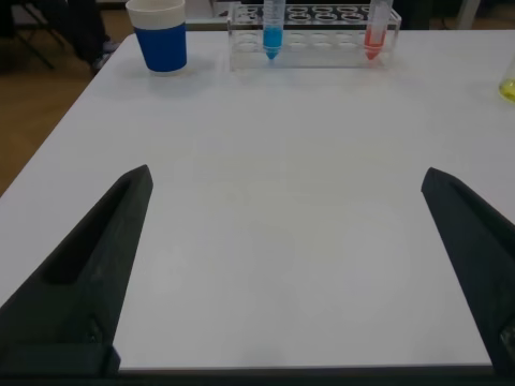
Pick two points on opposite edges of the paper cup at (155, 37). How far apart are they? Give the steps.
Physical size: about 6.2 cm
Endpoints: (138, 38), (185, 36)
Size in pixels = sqrt((185 - 138)^2 + (38 - 36)^2) = 47 px
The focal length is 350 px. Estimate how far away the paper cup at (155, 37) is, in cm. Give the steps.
Depth = focal length * physical size / size in pixels = 350 * 6.2 / 47 = 46.2 cm
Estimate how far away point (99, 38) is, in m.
2.104
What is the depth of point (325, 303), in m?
0.241
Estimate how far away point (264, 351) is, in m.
0.218
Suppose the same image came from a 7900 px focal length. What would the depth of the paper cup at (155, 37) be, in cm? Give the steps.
Depth = focal length * physical size / size in pixels = 7900 * 6.2 / 47 = 1042.1 cm
